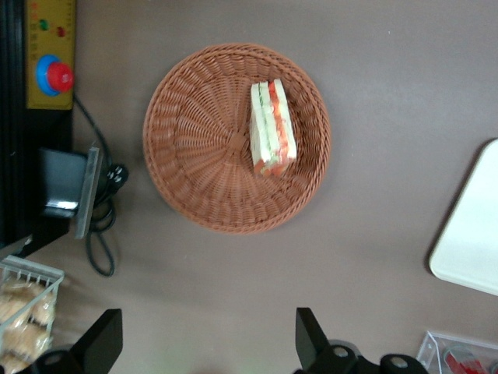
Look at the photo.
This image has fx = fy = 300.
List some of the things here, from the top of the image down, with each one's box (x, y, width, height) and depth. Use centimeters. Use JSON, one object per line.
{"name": "black machine", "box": [0, 0, 123, 374], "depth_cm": 48.2}
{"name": "brown wicker basket", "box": [143, 44, 188, 190], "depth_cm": 50.9}
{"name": "packaged bread roll", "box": [250, 79, 47, 97], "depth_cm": 40.0}
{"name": "white tray", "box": [430, 139, 68, 156], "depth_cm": 53.9}
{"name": "white wire basket", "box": [0, 256, 65, 96], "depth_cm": 58.3}
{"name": "packaged bread roll", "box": [3, 323, 47, 39], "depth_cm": 58.6}
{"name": "clear plastic container", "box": [416, 331, 82, 43], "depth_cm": 59.0}

